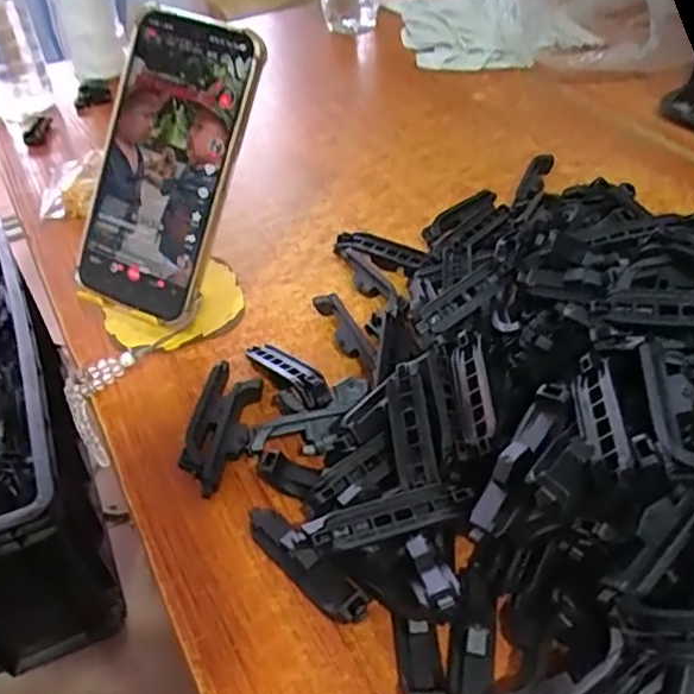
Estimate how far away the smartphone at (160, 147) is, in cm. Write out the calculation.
Opposite edges: (207, 18), (123, 309)
Physical span parallel to the image plane ≈ 17.4 cm
Span in the image = √((207 - 123)² + (309 - 18)²) = 303 px
Focal length ≈ 670 px
Distance from the camera = focal length × physical span / span in the image = 670 × 17.4 / 303 = 38.5 cm
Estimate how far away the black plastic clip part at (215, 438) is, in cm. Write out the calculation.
Opposite edges: (247, 379), (204, 496)
Physical span parallel to the image plane ≈ 6.9 cm
Span in the image = √((247 - 204)² + (496 - 379)²) = 125 px
Distance from the camera = focal length × physical span / span in the image = 670 × 6.9 / 125 = 37.0 cm
